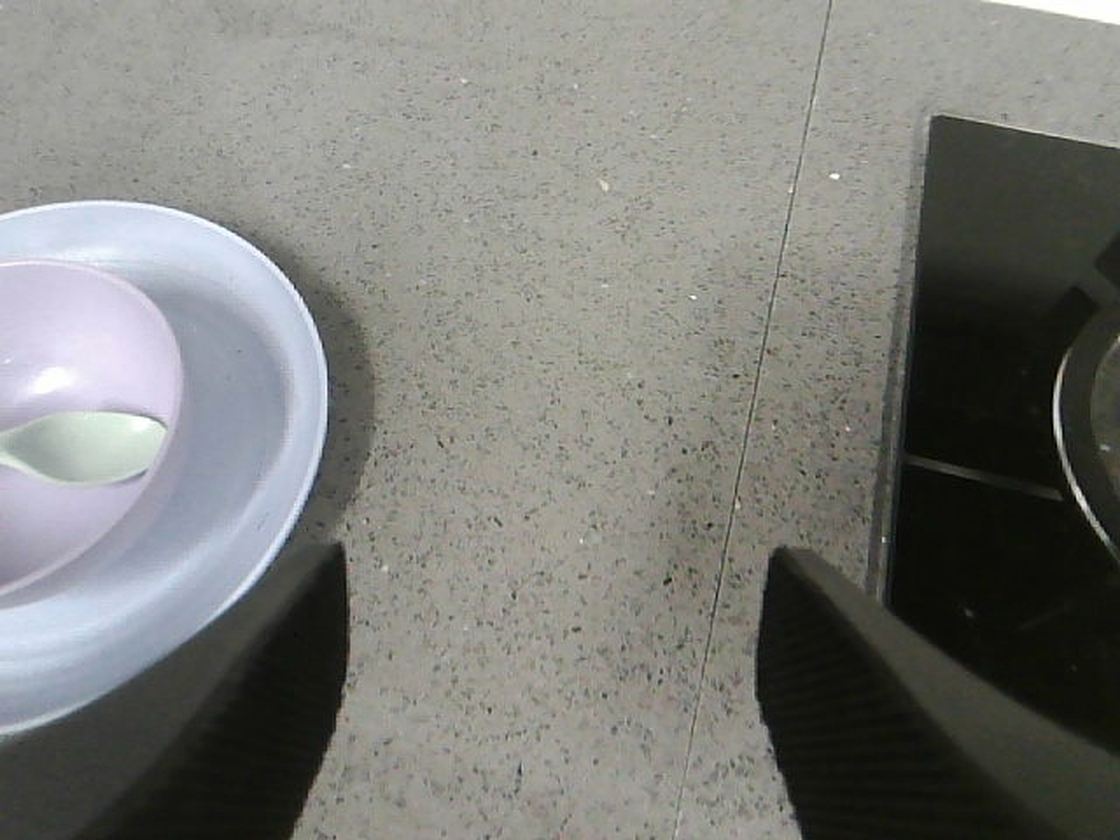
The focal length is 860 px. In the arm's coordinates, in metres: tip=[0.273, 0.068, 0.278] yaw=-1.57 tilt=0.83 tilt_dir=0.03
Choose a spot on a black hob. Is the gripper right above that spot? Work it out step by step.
Black hob: pixel (1007, 387)
Where the gripper would land: (561, 742)
Error right in the picture: about 0.187 m
Error up in the picture: about 0.144 m
Picture right, in the arm's axes = (cos(yaw), sin(yaw)) = (cos(-1.57), sin(-1.57)) = (0.001, -1.000)
Picture up, in the arm's axes = (-sin(yaw), cos(yaw)) = (1.000, 0.001)
Move = error right * picture right + error up * picture up = 0.187 * (0.001, -1.000) + 0.144 * (1.000, 0.001) = (0.144, -0.187) m
Goal = tip + move = (0.273, 0.068) + (0.144, -0.187) = (0.417, -0.119) m
Distance to move = sqrt(0.144^2 + (-0.187)^2) = 0.236 m
Lined up (within 0.02 m)? 0.236 >= 0.02, so no
